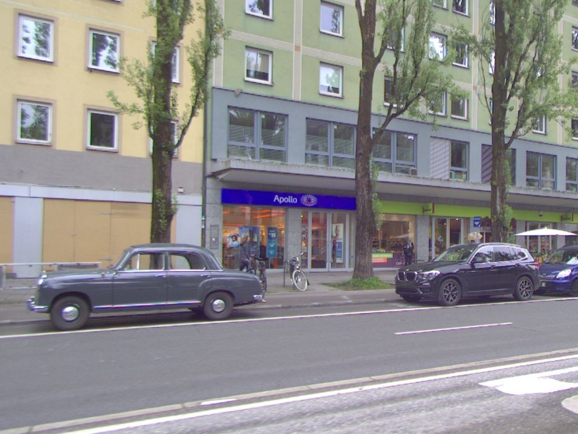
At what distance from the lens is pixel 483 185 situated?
24.9m

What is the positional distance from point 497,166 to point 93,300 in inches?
666

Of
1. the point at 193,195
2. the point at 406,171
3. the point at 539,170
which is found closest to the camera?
the point at 193,195

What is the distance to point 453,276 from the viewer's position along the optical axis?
12.8 metres

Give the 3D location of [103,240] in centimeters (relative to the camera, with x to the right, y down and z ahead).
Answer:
(-703, 88, 2039)

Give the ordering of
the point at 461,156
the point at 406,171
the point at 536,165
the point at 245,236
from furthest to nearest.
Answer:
the point at 536,165 > the point at 461,156 > the point at 406,171 > the point at 245,236

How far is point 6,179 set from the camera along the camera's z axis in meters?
19.4

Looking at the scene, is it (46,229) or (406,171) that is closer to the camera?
(46,229)

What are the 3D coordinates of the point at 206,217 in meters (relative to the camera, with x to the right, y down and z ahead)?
(-3.41, 0.05, 21.72)

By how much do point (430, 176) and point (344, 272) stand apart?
6.52 m

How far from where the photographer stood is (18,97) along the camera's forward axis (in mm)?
19721

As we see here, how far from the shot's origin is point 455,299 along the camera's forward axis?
1324 cm

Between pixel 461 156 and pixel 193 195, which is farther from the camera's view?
pixel 461 156

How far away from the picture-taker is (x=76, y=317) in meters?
9.68

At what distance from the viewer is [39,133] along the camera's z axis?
2025cm

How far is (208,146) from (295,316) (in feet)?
42.9

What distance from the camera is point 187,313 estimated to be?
11389 mm

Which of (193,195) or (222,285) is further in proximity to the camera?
(193,195)

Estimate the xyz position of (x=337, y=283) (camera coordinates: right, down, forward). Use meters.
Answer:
(1.78, 2.27, 17.44)

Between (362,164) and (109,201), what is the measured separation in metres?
10.0

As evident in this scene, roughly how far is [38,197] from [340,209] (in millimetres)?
12382

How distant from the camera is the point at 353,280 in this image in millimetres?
17427

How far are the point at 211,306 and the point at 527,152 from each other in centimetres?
2709
